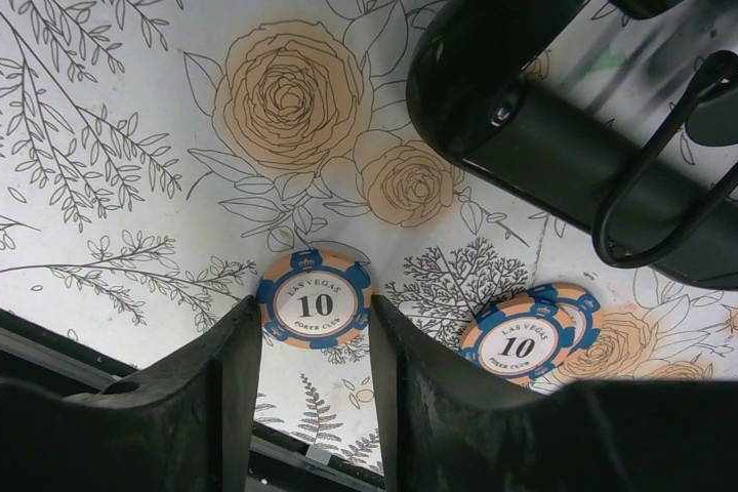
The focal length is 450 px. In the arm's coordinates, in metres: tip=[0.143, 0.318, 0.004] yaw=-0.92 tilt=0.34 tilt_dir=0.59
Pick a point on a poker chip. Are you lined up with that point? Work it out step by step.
Poker chip: at (315, 291)
Spot straight below the gripper: (315, 305)
Gap right in the picture ≈ 0.000 m
Gap up in the picture ≈ 0.007 m
Picture right, in the arm's axes = (cos(yaw), sin(yaw)) = (cos(-0.92), sin(-0.92)) = (0.606, -0.796)
Picture up, in the arm's axes = (-sin(yaw), cos(yaw)) = (0.796, 0.606)
Move = gap right × picture right + gap up × picture up = 0.000 × (0.606, -0.796) + 0.007 × (0.796, 0.606) = (0.006, 0.004) m
Goal = tip + move = (0.143, 0.318) + (0.006, 0.004) = (0.149, 0.322) m
Distance to move = √(0.006² + 0.004²) = 0.007 m
Lined up (within 0.02 m)? 0.007 < 0.02, so yes
